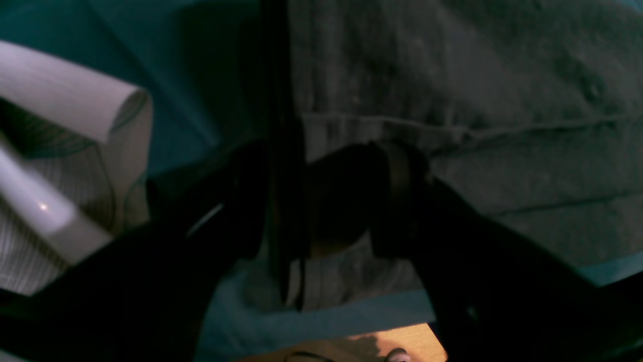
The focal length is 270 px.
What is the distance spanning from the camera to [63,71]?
0.085m

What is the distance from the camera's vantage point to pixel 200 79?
0.116 m

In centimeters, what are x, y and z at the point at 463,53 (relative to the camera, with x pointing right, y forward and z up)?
(6.1, 12.0, 5.8)

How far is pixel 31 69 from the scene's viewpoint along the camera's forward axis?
0.270 feet

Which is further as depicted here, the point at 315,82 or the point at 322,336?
the point at 322,336

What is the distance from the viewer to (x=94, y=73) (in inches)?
3.47

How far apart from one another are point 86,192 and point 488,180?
185 millimetres

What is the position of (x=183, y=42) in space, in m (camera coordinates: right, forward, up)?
(-0.059, 0.111, 0.058)

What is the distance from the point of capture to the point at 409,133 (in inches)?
4.84

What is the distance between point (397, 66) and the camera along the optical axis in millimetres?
114

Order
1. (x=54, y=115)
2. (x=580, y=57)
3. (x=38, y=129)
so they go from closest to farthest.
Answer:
(x=54, y=115) < (x=38, y=129) < (x=580, y=57)

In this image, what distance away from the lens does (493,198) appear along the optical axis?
0.141 m

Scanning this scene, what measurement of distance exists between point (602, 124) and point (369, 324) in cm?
16.2

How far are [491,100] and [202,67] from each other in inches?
5.13

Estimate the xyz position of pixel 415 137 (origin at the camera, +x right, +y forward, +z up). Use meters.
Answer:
(0.040, 0.124, 0.021)

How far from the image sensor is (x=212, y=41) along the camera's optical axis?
4.44 inches

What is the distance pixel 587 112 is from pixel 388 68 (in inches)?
4.29

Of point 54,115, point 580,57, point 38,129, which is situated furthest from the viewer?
point 580,57

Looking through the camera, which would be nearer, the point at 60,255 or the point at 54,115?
the point at 54,115

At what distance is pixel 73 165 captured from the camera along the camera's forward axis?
109mm

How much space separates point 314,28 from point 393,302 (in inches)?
5.40

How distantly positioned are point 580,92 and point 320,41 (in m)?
0.132

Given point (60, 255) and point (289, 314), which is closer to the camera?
point (60, 255)
